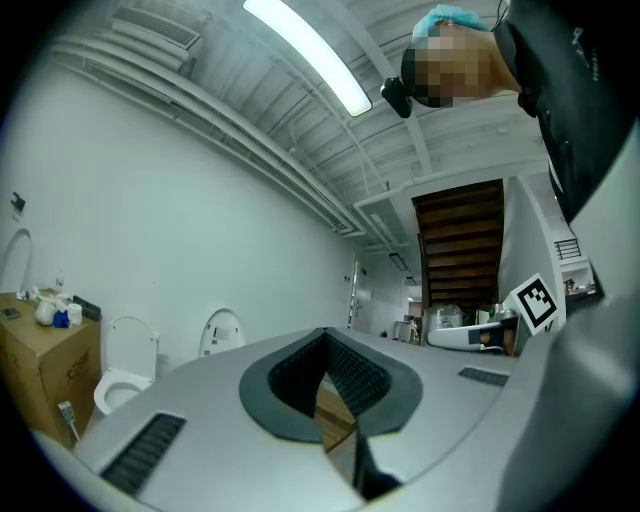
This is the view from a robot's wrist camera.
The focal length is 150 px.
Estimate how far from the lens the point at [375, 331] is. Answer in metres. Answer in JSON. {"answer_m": 3.410}
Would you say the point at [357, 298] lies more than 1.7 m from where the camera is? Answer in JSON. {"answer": true}
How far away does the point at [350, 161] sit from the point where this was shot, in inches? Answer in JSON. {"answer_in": 66.5}
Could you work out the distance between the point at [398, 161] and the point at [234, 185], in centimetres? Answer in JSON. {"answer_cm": 190.7}
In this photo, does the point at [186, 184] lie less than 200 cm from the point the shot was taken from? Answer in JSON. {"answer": true}
